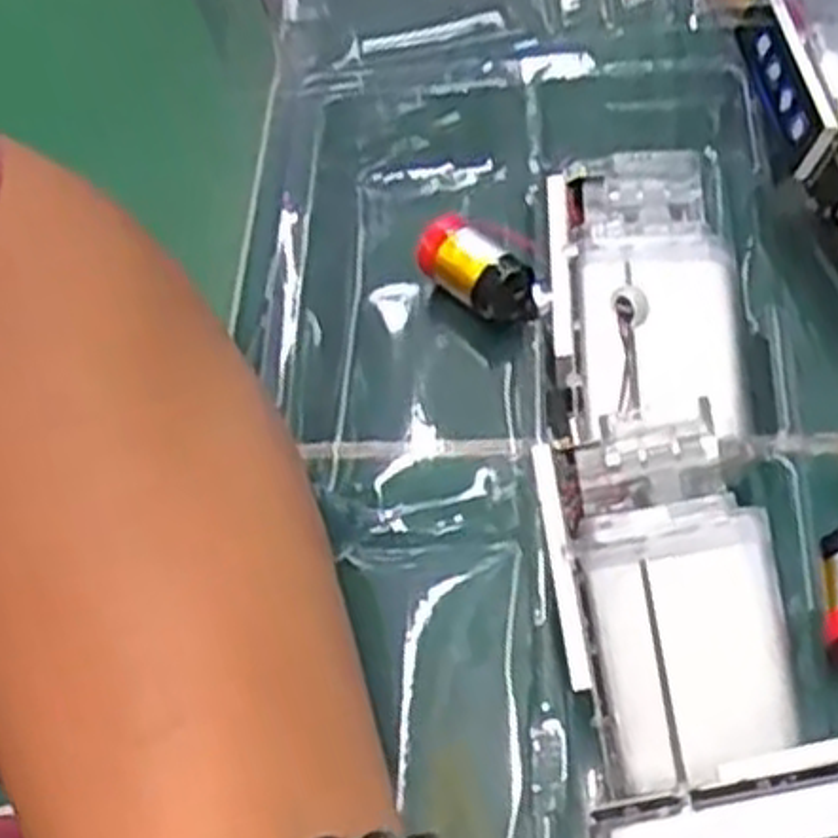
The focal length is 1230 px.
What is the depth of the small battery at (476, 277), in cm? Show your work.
Opposite edges: (421, 233), (537, 314)
True span ≈ 3.5 cm
Span in the image = sqrt((537 - 421)^2 + (314 - 233)^2) = 141 px
Depth = focal length * true span / span in the image = 1230 * 3.5 / 141 = 30.5 cm
